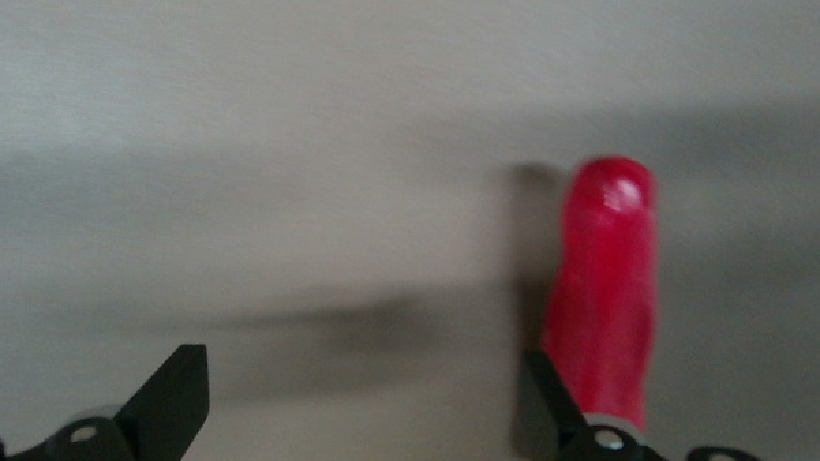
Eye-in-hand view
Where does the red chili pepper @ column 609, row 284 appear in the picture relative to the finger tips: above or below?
above
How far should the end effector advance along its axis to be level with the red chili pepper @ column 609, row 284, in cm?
2.1 centimetres
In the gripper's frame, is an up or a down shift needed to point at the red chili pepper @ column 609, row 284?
up
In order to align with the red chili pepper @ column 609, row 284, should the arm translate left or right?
right
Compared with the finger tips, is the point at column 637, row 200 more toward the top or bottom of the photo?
top
